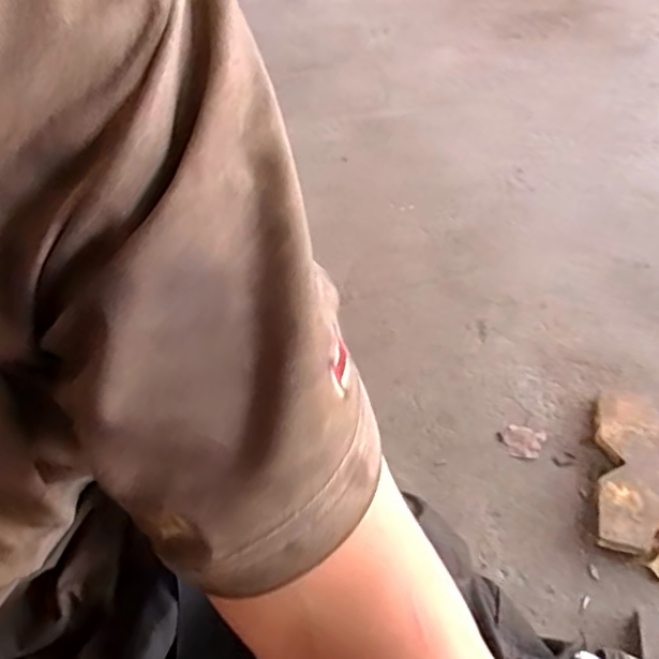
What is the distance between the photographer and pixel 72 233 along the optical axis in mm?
164

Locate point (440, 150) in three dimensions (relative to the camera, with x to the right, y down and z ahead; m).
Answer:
(0.188, -0.302, 1.106)

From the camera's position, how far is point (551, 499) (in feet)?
2.399

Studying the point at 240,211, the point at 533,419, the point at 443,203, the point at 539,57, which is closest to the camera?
the point at 240,211

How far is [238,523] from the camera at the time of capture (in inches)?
7.26

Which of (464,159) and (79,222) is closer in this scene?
(79,222)

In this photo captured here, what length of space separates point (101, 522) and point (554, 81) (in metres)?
1.122

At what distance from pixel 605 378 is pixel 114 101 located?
0.758m

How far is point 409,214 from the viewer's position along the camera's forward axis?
100.6 centimetres

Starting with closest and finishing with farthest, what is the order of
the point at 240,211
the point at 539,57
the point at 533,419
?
the point at 240,211, the point at 533,419, the point at 539,57

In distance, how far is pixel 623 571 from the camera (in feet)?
2.232

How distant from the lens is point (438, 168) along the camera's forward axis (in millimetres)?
1071

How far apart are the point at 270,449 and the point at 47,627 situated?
0.249 m

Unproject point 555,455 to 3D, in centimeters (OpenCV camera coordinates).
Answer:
(25.7, 14.3, 75.6)

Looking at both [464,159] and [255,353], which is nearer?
[255,353]

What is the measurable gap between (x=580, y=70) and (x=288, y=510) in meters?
1.221

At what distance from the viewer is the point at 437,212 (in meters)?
1.003

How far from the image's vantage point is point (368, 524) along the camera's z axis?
0.203 meters

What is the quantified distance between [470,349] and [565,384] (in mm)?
121

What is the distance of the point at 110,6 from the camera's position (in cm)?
15.6

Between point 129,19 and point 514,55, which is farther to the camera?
point 514,55

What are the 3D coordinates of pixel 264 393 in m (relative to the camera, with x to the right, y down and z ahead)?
(-0.018, 0.017, 0.184)

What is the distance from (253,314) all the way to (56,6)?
0.088 metres
